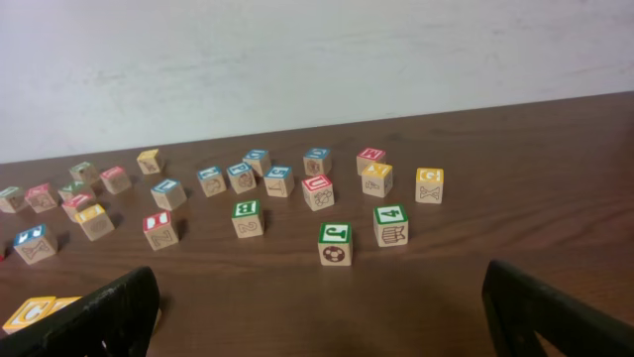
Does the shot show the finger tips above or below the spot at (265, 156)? below
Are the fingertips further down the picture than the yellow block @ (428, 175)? yes
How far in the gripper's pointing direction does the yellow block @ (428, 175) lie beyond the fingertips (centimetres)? roughly 27.3 cm
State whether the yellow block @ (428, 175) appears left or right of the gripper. right
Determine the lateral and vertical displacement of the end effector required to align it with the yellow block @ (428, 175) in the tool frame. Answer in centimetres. right 13.3 cm / down 8.3 cm
